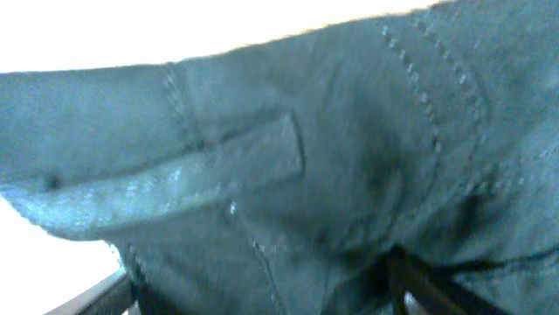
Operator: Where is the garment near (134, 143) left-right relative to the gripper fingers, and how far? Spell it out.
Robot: left five centimetres
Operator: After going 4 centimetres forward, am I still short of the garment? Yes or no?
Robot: no
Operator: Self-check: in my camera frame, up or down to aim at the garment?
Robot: up
